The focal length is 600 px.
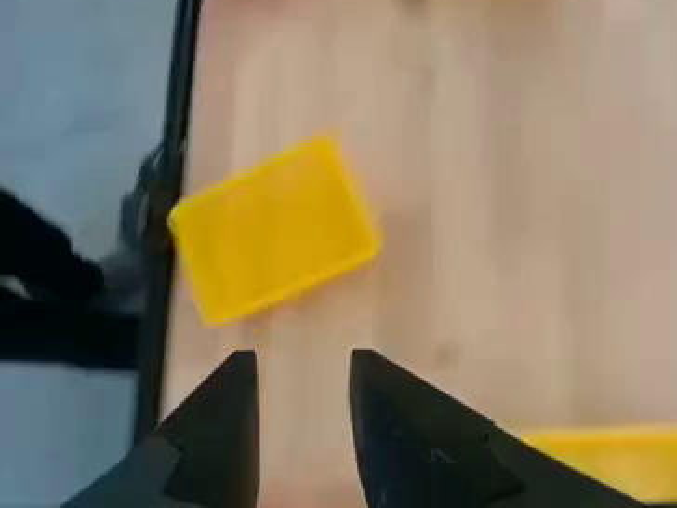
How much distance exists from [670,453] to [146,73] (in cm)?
170.7

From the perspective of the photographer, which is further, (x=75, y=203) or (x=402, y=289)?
(x=75, y=203)

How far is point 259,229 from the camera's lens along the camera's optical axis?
0.56 m

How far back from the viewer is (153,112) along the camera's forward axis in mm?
1732

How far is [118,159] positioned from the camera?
1.71 metres

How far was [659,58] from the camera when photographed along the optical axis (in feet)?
1.71

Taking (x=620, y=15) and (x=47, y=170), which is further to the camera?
(x=47, y=170)

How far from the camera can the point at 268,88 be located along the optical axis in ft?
1.97

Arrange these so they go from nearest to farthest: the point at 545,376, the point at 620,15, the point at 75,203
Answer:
the point at 545,376, the point at 620,15, the point at 75,203

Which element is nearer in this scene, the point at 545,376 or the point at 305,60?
the point at 545,376

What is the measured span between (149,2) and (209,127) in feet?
4.87

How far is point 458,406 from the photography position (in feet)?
0.27

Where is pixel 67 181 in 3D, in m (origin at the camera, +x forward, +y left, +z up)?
(1.737, 0.818, 0.221)

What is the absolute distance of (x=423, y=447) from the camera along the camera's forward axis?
0.08m

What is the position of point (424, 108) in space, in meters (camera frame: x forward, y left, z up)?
(0.555, -0.074, 0.128)

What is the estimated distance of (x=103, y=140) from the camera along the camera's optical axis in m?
1.75

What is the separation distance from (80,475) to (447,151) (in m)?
1.32

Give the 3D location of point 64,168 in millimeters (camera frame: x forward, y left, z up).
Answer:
(1752, 837, 263)

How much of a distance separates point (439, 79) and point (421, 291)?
193 mm

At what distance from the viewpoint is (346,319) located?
0.52 metres

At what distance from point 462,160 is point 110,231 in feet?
4.43

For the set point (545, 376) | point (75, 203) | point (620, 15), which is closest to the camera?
point (545, 376)
